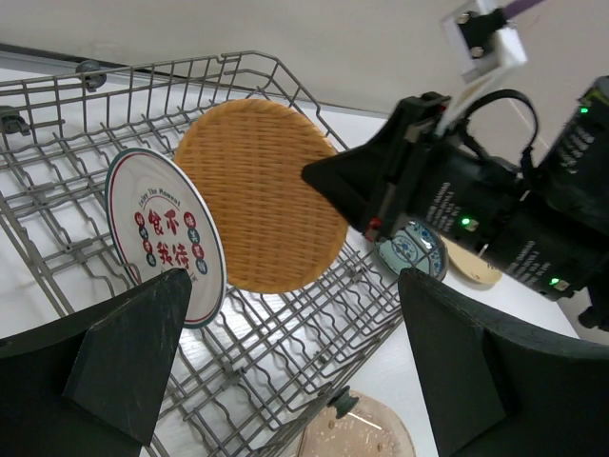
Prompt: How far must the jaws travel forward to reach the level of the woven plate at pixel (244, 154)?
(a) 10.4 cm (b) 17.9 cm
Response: (b)

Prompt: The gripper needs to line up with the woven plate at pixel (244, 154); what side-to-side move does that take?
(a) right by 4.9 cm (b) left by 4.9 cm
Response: (b)

